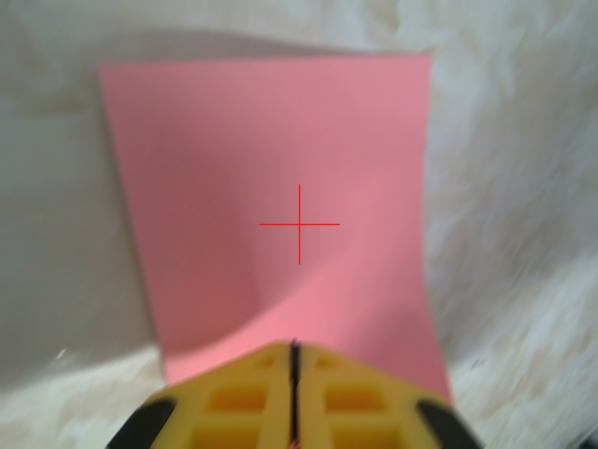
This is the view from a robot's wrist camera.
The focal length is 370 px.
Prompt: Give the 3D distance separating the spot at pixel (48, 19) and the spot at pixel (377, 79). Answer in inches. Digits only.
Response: 3.2

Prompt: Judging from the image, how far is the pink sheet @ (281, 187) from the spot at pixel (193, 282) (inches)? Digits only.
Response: 1.4

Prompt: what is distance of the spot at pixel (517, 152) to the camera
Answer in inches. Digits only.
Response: 6.3

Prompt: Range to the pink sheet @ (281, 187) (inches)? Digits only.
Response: 4.0

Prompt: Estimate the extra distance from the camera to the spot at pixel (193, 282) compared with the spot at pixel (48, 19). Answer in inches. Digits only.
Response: 1.2

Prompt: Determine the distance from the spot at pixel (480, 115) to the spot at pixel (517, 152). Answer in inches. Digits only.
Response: 1.4

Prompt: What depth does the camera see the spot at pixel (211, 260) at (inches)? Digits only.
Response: 3.9

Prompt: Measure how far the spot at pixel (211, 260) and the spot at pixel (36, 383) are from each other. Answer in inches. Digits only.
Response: 1.9

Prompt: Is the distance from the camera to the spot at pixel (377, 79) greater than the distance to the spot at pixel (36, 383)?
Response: Yes

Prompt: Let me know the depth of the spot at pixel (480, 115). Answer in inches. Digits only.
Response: 5.4

